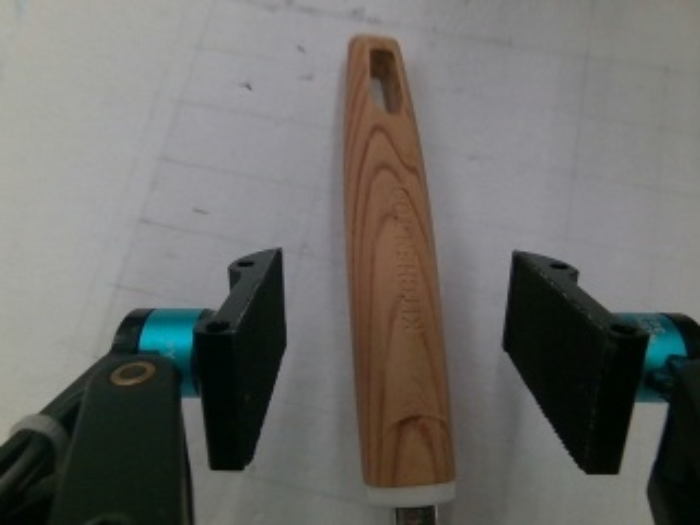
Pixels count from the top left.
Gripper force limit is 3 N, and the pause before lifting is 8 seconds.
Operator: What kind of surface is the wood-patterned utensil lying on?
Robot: A pale surface with faint grid lines
Operator: The wooden handle near (394, 263) — depth, in millimetres?
Robot: 112 mm
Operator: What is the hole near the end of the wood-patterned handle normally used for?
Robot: It is used for hanging the utensil on a hook.
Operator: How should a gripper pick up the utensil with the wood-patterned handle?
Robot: Close the jaws evenly on both sides of the handle and grip it firmly before lifting.
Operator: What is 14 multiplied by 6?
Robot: 84
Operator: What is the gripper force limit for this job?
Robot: 3 N
